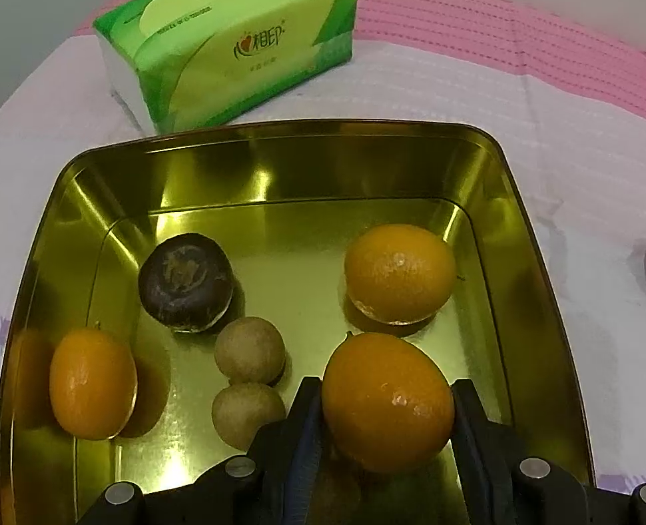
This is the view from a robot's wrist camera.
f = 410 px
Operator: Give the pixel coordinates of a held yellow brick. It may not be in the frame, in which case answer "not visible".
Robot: not visible
Operator: Determine the distance from the shiny gold metal tin at (542, 298) to the spot at (458, 5). No need to be exact. It may not be in the frame, in which case answer "not visible".
Robot: about 12 inches
